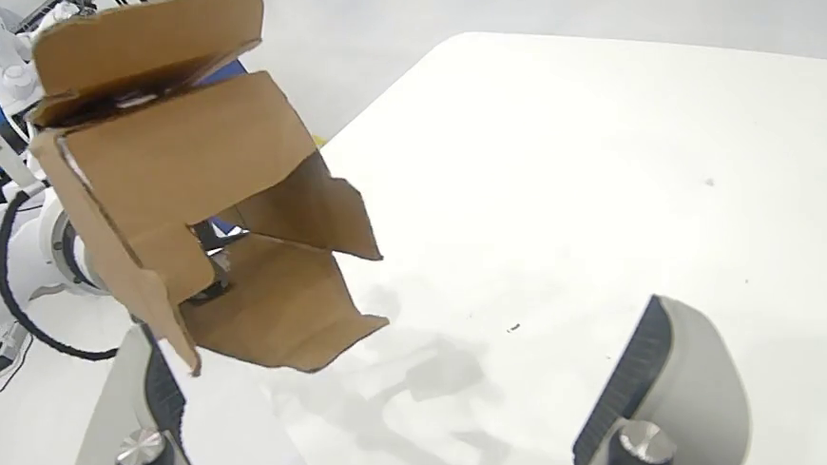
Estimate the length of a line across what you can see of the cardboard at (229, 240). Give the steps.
True span ≈ 13.5 cm
Edges: (114, 10), (294, 367)
Apparent span = sqrt((294 - 114)^2 + (367 - 10)^2) = 400 px
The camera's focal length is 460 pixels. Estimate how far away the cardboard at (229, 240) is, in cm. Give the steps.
Distance from the camera = focal length * true span / apparent span = 460 * 13.5 / 400 = 15.5 cm
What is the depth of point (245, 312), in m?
0.20
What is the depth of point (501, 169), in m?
0.51
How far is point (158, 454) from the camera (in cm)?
8.0
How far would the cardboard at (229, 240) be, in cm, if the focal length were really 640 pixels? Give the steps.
Distance from the camera = focal length * true span / apparent span = 640 * 13.5 / 400 = 21.6 cm
